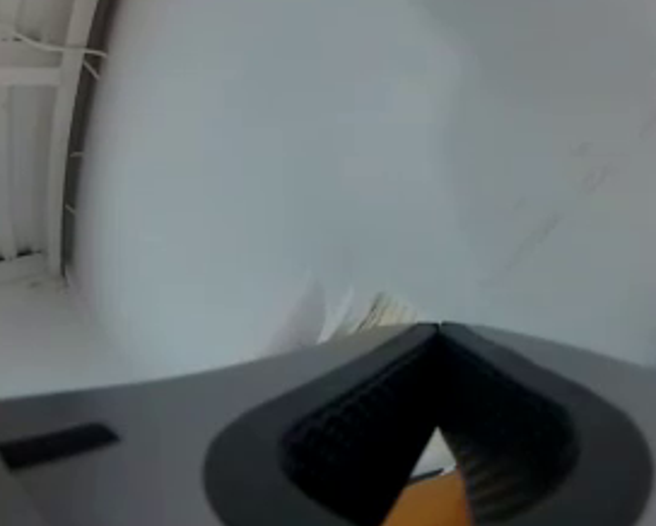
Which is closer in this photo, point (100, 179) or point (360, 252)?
point (360, 252)

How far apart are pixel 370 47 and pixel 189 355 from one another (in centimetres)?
91.6

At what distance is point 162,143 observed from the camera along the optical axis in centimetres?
76.5

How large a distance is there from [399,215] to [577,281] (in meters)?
0.252

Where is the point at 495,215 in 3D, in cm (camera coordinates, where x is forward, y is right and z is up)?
(41.8, 20.4, 5.1)

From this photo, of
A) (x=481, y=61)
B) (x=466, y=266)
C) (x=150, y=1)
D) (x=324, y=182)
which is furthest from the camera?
(x=150, y=1)

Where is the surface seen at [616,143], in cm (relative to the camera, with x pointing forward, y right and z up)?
(29.9, 30.9, 11.4)

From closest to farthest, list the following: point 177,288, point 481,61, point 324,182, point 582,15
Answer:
point 582,15, point 481,61, point 324,182, point 177,288

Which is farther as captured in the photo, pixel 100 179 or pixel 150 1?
pixel 100 179

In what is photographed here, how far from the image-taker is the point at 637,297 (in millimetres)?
342

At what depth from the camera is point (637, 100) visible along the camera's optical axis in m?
0.267

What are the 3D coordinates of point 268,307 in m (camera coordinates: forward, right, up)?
(0.750, -0.114, -0.087)

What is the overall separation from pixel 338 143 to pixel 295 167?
3.79 inches

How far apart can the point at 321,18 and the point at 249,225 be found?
387 millimetres

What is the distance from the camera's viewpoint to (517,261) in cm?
42.2

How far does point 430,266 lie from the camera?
1.646ft

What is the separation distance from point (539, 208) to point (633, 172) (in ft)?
0.390

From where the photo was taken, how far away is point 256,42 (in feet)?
1.792

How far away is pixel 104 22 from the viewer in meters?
0.792

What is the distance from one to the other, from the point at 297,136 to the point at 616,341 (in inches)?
21.33

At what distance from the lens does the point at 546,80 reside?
0.320m

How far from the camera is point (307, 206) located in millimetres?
602

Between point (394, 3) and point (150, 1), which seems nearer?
point (394, 3)
